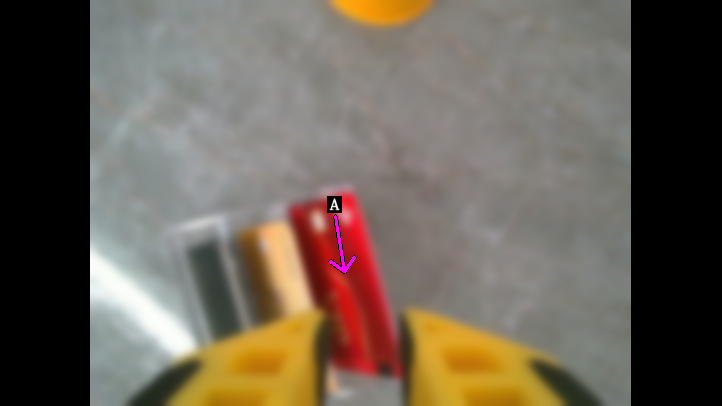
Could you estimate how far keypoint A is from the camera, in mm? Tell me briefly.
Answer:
Somewhere near 164 millimetres.
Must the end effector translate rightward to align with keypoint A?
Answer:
No
